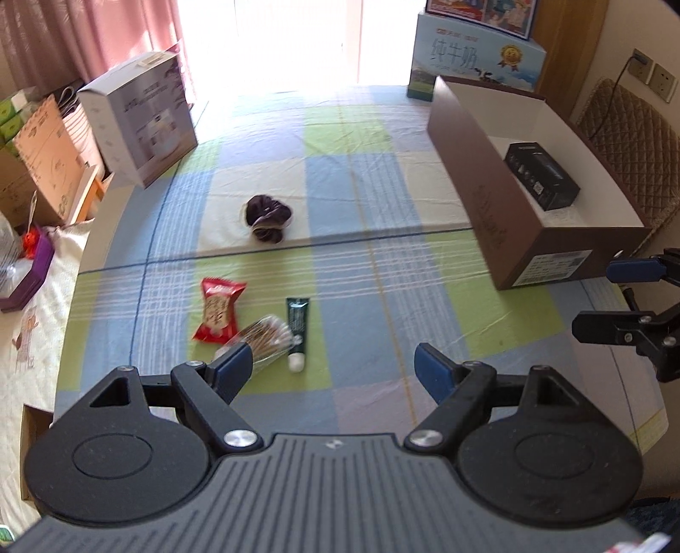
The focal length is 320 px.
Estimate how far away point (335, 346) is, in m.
0.30
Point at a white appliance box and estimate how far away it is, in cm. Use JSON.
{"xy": [140, 123], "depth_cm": 36.0}
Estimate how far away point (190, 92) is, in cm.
118.9
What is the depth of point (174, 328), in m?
0.31
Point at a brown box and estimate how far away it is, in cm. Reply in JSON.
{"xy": [480, 205], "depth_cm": 36.5}
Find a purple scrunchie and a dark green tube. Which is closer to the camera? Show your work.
Purple scrunchie: at (267, 218), depth ≈ 34.5 cm
Dark green tube: at (298, 332), depth ≈ 30.1 cm
Comparison: 30.1 < 34.5
Closer to the camera: dark green tube
